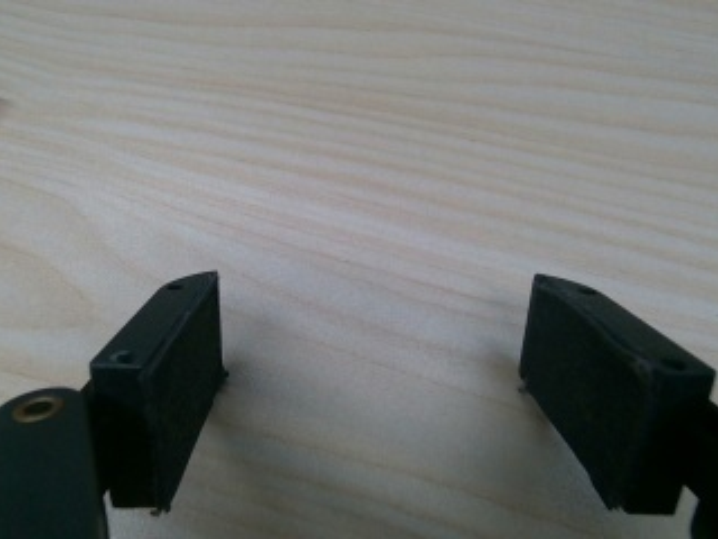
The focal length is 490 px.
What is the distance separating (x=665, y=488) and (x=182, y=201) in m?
0.116

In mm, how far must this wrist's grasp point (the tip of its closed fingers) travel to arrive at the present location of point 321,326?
12

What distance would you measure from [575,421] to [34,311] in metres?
0.114

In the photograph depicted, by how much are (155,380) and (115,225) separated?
0.245 ft

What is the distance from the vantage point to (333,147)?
0.457ft

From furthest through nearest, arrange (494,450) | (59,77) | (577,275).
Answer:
(59,77) > (577,275) > (494,450)

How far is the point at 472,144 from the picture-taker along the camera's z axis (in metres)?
0.142

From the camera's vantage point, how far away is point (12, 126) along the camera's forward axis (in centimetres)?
13.7

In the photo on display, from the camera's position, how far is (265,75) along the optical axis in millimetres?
154

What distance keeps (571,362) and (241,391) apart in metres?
0.064

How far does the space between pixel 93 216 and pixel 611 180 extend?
14.0 centimetres

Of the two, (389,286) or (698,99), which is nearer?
(389,286)

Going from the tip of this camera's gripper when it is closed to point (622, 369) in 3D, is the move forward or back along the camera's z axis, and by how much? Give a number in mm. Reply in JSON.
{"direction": "back", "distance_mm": 45}

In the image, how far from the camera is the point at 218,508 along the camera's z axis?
3.55 inches

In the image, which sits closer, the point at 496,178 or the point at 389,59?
the point at 496,178

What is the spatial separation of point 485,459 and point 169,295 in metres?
0.068

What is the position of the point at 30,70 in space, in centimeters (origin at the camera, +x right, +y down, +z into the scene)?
(-10.7, -6.5, 15.0)

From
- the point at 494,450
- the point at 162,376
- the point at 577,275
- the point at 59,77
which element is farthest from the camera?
the point at 59,77

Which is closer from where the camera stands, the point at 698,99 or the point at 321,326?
the point at 321,326

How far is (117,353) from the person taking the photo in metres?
0.062

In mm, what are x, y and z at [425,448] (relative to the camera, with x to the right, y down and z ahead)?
(13, 36, 98)

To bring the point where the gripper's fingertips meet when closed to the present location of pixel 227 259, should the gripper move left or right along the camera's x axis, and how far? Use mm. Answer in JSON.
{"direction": "left", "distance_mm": 33}

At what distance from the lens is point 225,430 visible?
0.098 metres

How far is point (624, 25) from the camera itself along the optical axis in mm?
175

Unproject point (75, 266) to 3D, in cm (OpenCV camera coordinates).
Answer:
(-7.0, -0.1, 11.5)

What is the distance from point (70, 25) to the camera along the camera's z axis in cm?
16.3

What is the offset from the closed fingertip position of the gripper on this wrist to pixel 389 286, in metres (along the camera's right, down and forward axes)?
(0.006, -0.002, 0.004)
